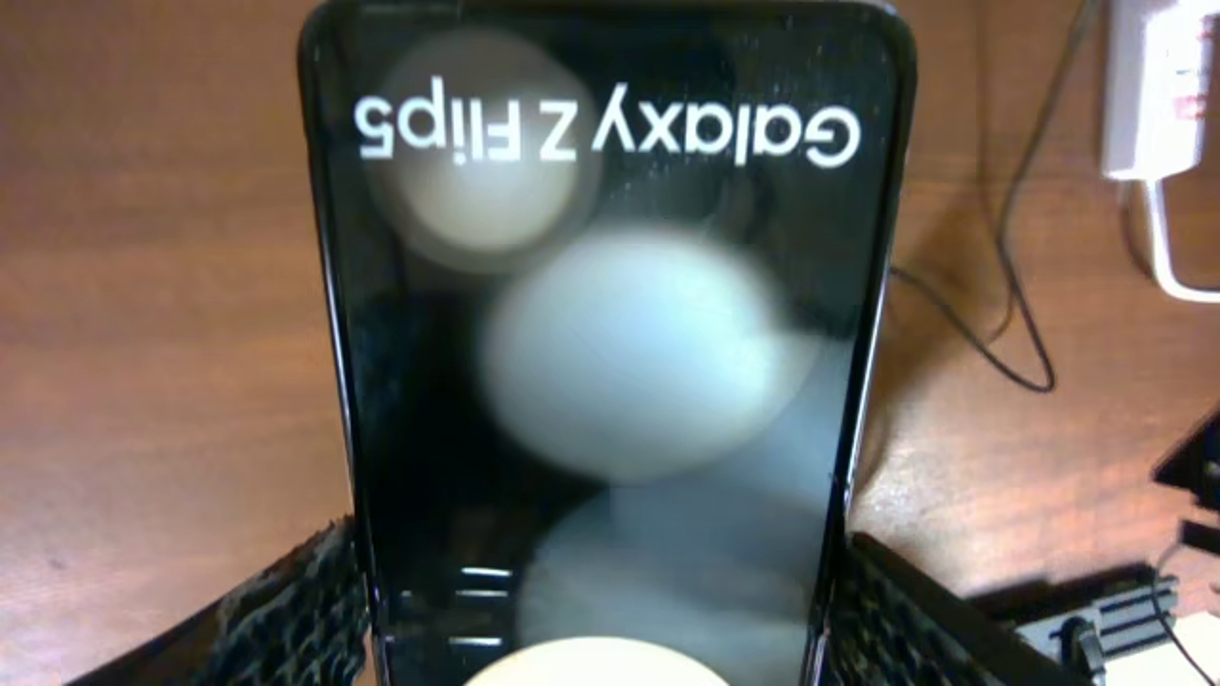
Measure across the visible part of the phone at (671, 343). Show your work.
Real size ≈ 7.1 cm
Endpoints: (334, 343), (874, 343)
Size in pixels = 874 - 334 = 540 px
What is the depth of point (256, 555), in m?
0.329
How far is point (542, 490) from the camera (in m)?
0.087
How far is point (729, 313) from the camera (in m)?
0.079
